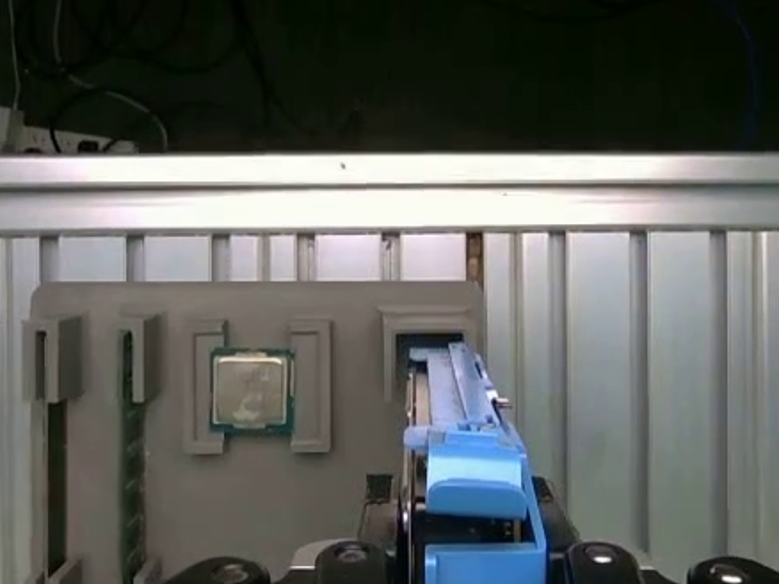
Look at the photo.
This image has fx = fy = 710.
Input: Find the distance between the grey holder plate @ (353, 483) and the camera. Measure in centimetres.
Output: About 32.5 centimetres from the camera.
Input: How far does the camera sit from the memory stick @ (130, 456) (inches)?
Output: It's 12.0 inches away.
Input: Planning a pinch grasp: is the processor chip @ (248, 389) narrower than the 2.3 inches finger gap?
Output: yep
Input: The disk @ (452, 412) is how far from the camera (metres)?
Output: Roughly 0.179 metres.
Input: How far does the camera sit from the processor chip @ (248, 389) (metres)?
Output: It's about 0.311 metres away.
